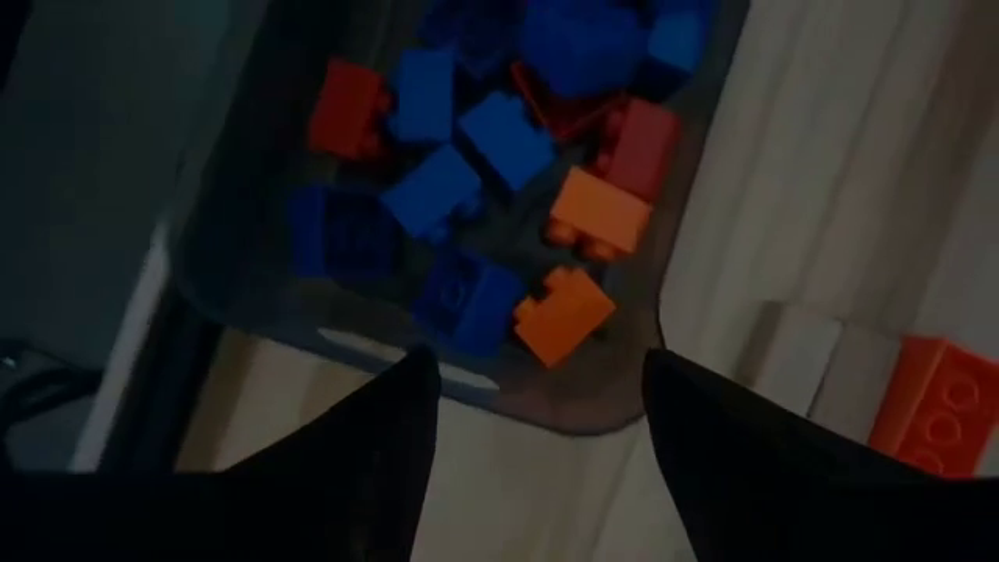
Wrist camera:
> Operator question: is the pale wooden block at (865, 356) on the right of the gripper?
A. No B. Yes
B
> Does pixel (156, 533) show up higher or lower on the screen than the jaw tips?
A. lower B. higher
A
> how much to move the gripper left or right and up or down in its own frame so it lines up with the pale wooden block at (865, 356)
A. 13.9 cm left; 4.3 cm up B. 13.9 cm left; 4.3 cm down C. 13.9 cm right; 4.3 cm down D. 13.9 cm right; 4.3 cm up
C
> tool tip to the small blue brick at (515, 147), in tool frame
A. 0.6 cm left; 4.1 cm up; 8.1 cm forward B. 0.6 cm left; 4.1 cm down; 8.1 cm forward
A
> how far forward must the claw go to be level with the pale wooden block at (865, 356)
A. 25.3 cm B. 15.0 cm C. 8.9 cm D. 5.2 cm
C
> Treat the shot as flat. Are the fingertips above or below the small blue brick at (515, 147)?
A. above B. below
B
